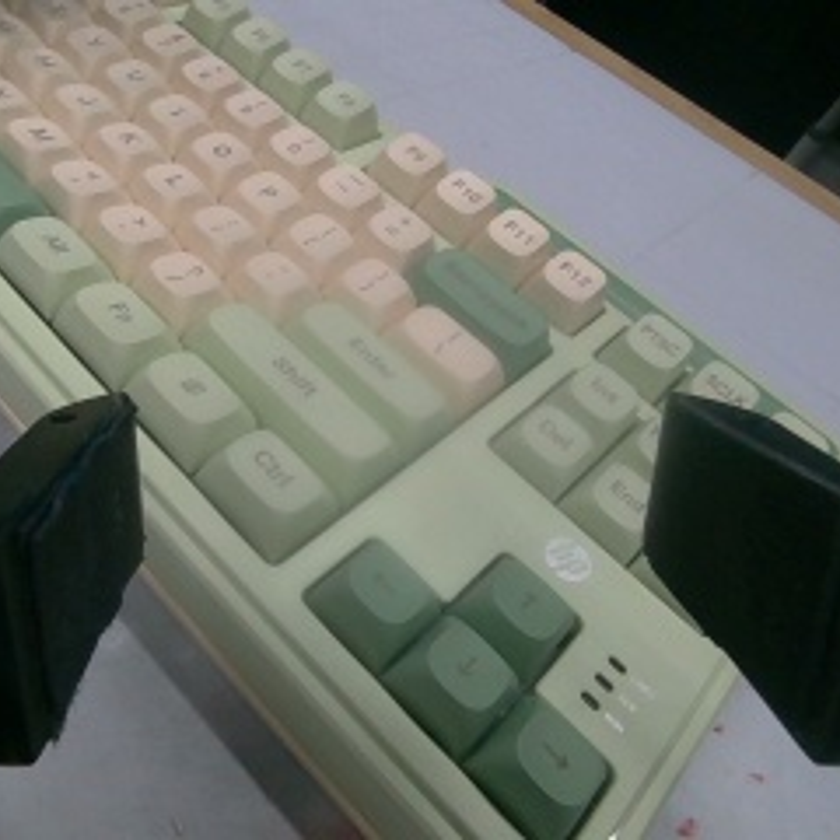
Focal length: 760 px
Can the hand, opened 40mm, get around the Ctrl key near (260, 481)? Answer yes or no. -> yes
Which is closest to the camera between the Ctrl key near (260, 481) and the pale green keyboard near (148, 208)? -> the Ctrl key
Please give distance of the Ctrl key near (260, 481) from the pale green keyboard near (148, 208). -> 83mm
